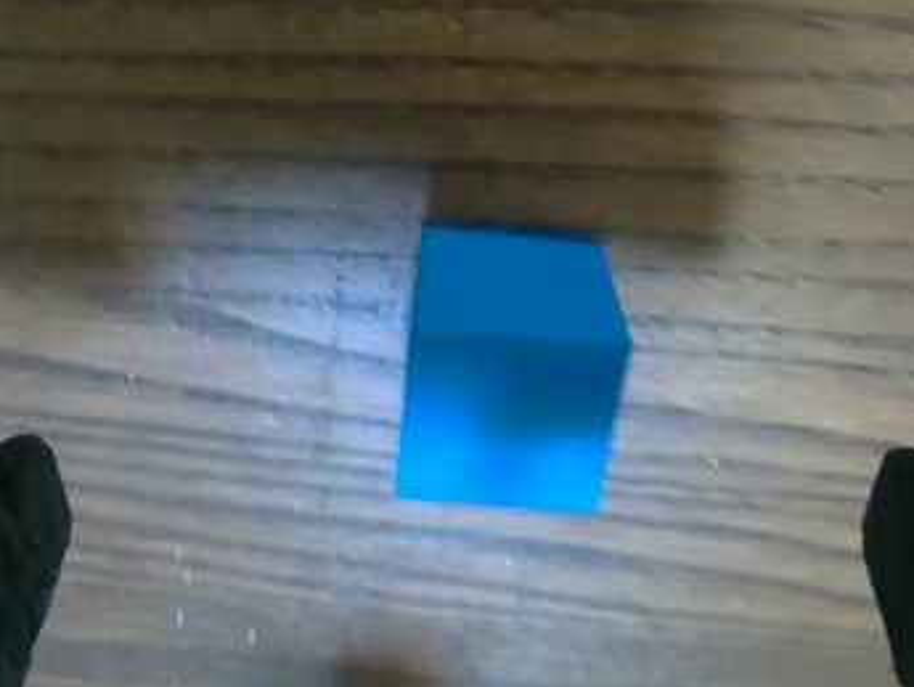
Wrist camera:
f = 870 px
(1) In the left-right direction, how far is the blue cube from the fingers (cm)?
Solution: 0.6 right
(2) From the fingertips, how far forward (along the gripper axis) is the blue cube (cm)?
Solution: 0.7
